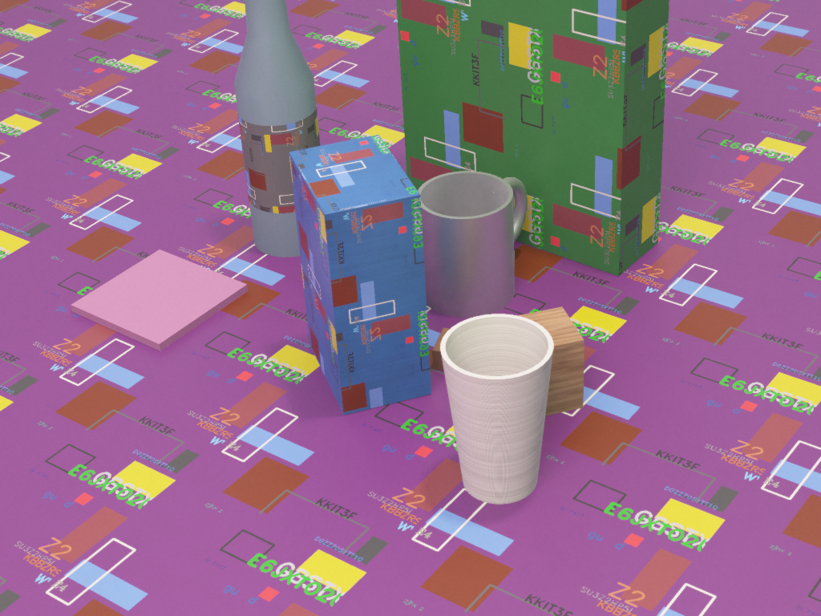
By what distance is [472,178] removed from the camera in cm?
112.4

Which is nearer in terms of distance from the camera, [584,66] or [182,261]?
[584,66]

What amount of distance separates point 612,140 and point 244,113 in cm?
27.4

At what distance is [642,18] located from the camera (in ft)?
3.448

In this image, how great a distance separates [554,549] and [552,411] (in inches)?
5.14

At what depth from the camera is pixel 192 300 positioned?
114.0 cm

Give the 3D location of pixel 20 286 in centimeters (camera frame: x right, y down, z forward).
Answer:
(-30.2, -1.6, 118.0)

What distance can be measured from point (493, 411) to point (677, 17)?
30.45 inches

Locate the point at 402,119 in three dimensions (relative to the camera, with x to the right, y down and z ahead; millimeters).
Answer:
(-8, -172, 1385)

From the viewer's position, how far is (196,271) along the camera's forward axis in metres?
1.174

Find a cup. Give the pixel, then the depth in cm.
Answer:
(498, 403), 88.8 cm

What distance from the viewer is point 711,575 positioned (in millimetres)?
880

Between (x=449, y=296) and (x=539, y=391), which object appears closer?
(x=539, y=391)

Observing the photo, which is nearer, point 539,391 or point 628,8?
point 539,391

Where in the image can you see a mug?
(471, 244)

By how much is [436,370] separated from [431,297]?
3.06 inches

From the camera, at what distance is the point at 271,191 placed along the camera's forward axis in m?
1.164

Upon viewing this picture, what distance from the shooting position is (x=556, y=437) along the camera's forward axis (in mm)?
993

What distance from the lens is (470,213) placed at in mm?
1141
